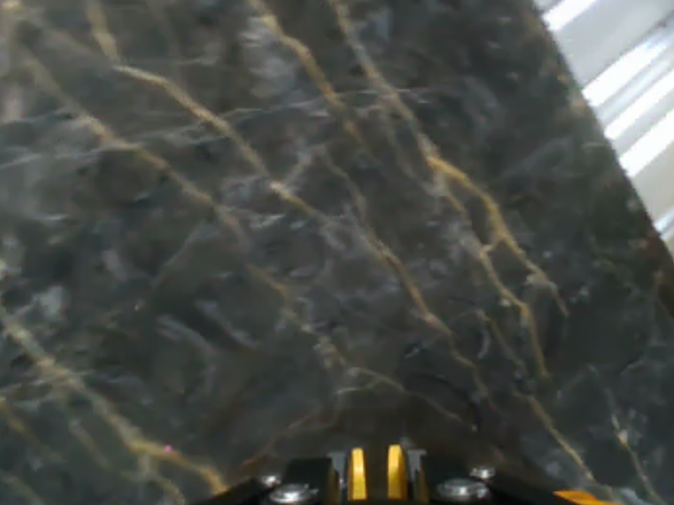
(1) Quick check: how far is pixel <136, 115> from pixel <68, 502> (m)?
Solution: About 0.127 m.
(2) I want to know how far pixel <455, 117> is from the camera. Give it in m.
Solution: Estimated at 0.331 m.
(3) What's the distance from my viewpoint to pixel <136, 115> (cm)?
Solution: Close to 27.9 cm.
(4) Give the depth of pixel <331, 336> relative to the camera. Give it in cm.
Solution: Estimated at 32.5 cm.
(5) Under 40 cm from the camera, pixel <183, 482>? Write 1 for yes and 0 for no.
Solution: 1
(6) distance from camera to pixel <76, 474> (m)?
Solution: Depth: 0.294 m.
